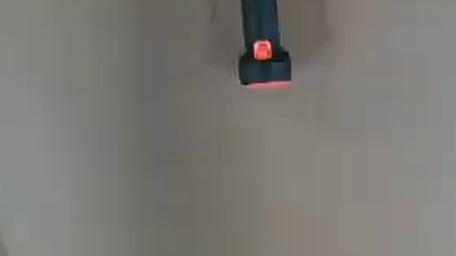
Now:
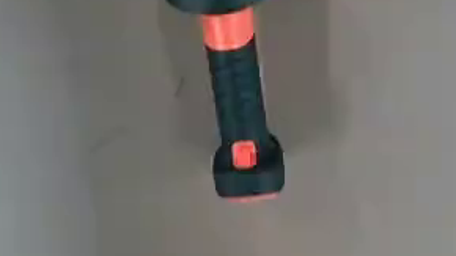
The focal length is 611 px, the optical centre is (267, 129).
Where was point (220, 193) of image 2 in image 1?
[242, 81]
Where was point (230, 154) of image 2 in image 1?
[252, 50]
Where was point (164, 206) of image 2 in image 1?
[196, 108]
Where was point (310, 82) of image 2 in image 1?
[312, 11]
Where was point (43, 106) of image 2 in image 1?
[108, 24]
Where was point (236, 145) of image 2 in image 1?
[256, 43]
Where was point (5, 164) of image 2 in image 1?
[75, 70]
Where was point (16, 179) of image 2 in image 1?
[83, 83]
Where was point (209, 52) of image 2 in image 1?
out of view
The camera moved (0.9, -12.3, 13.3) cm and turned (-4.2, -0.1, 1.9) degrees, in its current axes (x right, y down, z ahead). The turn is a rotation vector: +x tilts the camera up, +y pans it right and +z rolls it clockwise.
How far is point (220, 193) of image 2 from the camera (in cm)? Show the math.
Same point in image 1: (242, 81)
Lens distortion: small
Corrected for the turn = (242, 81) rotated by (4.2, 0.1, -1.9) degrees = (241, 36)
Parallax in y = 36 - 193 = -157 px
Pixels from centre = 36 - 129 = -93 px
Depth = (focal length × move down - pixels from centre × move ahead) / parallax = (611 × (-12.3) - (-93) × 13.3) / (-157) = (-7515.3 - (-1236.9)) / (-157) = -6278.4 / (-157) = 40.0 cm
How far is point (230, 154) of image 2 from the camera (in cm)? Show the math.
Same point in image 1: (252, 50)
Lens distortion: small
Corrected for the turn = (252, 50) rotated by (4.2, 0.1, -1.9) degrees = (249, 4)
Parallax in y = 4 - 154 = -150 px
Pixels from centre = 4 - 129 = -125 px
Depth = (focal length × move down - pixels from centre × move ahead) / parallax = (611 × (-12.3) - (-125) × 13.3) / (-150) = (-7515.3 - (-1662.5)) / (-150) = -5852.8 / (-150) = 39.0 cm
